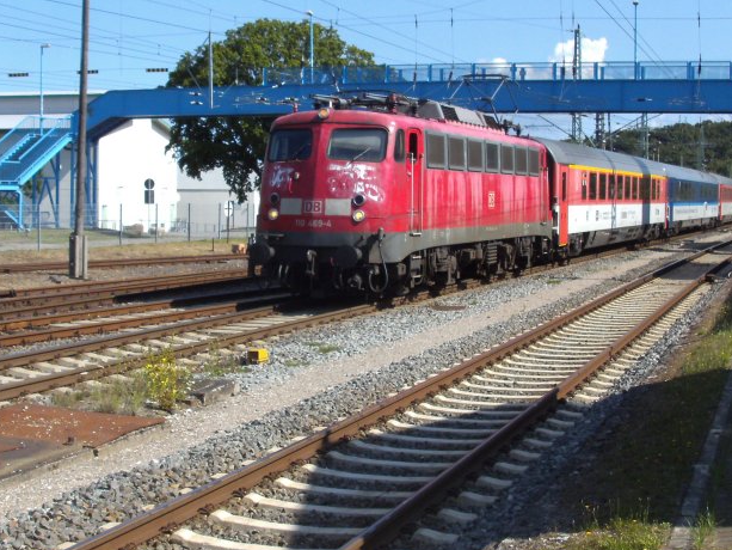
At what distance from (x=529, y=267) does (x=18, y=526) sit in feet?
73.5

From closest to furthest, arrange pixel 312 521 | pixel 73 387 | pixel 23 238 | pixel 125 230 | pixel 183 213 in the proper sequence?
1. pixel 312 521
2. pixel 73 387
3. pixel 23 238
4. pixel 125 230
5. pixel 183 213

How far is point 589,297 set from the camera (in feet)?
71.8

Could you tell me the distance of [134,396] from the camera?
10.5m

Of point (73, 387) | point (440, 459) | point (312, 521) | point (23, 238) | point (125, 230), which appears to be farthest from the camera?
point (125, 230)

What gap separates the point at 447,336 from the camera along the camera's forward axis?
1582 cm

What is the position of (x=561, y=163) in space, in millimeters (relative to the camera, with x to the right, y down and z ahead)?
(5175, -2954, 28939)

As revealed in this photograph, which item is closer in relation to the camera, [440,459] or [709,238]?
[440,459]

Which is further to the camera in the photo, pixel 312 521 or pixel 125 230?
pixel 125 230

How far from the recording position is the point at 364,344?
14915mm

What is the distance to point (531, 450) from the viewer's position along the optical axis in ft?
30.4

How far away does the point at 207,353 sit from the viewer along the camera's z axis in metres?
13.8

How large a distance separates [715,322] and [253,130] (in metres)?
36.0

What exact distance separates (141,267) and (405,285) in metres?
11.9

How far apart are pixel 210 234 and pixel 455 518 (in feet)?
155

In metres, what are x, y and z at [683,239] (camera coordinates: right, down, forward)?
(14.77, -1.64, 51.01)

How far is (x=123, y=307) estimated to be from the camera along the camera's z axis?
58.1 feet

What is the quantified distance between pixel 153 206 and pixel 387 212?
145ft

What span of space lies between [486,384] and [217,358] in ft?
11.0

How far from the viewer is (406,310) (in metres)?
18.9

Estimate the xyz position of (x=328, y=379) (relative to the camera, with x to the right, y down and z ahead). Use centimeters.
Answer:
(-42, 117, 1233)

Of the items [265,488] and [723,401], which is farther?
[723,401]

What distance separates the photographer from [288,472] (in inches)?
326
